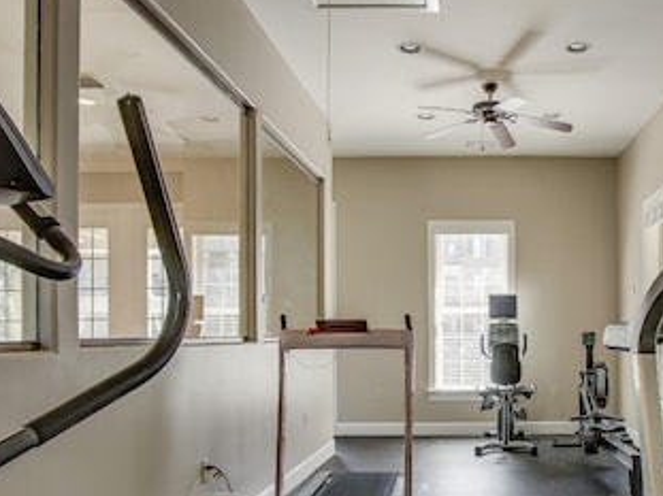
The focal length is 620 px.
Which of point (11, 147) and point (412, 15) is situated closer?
point (11, 147)

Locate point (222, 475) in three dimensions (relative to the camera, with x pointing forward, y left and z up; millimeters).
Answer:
(3314, 539, -1189)

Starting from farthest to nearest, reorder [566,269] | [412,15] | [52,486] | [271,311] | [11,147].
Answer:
1. [566,269]
2. [271,311]
3. [412,15]
4. [52,486]
5. [11,147]

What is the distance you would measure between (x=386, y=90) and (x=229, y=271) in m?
2.05

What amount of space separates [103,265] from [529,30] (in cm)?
287

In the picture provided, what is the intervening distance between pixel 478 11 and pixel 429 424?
14.3ft

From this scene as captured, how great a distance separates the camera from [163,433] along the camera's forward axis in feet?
9.47

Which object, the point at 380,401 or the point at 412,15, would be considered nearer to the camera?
the point at 412,15

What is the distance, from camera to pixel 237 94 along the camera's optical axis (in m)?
4.00

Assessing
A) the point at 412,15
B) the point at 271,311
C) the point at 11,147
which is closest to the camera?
the point at 11,147

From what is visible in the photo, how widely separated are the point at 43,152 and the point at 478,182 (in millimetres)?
5200

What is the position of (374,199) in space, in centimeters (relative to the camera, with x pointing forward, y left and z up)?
(702, -51, 53)

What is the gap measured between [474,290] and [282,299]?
98.1 inches

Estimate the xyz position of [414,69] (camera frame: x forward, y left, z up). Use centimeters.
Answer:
(471, -65, 132)

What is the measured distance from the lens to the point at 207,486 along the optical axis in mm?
3247

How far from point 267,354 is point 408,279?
2.86 metres

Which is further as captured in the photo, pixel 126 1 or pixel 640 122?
pixel 640 122

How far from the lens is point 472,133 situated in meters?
6.04

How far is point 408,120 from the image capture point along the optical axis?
5838 millimetres

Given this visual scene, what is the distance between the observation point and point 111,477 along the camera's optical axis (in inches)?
97.9

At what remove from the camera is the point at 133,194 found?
128 inches

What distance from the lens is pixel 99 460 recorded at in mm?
2426

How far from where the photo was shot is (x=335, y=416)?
669 centimetres
